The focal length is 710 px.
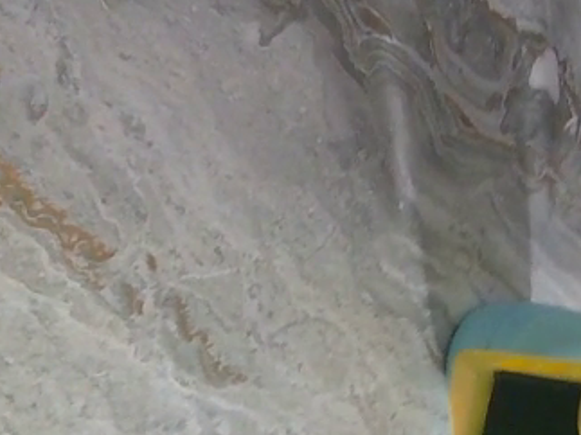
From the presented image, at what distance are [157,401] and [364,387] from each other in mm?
74

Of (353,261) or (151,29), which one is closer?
(151,29)

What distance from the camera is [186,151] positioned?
0.170 meters

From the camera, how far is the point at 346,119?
20.4 centimetres

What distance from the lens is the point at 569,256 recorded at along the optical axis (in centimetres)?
29.6

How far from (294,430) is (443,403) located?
6.8 centimetres

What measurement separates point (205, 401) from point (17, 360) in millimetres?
53

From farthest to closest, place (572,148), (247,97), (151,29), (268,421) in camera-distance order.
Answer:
(572,148)
(268,421)
(247,97)
(151,29)

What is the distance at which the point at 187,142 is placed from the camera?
0.559 feet

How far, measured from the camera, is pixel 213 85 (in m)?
0.172

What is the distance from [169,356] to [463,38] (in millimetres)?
139

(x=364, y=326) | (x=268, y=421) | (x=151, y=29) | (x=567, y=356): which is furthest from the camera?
(x=567, y=356)

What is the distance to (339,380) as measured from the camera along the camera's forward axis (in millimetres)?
218

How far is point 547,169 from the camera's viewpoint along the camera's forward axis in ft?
0.908

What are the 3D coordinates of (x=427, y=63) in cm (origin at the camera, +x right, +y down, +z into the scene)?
(4.3, -4.9, 22.3)

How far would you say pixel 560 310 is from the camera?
26.0cm

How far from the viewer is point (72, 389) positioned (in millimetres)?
161

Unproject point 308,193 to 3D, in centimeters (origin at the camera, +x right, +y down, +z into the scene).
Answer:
(0.5, -0.7, 19.9)

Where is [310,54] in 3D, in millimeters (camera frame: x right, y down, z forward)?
(5, -45, 192)

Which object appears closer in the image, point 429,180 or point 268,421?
point 268,421

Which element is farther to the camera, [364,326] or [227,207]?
[364,326]

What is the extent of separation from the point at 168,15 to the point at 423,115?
0.097m

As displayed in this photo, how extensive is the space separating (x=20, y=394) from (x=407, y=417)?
5.24 inches
